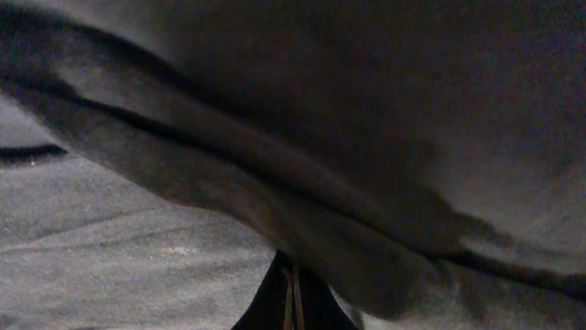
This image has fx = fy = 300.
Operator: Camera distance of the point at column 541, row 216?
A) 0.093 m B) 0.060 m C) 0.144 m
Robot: A)
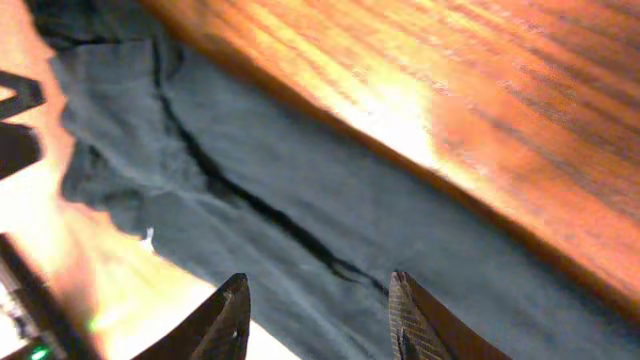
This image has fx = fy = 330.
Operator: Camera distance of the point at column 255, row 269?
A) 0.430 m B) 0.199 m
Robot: B)
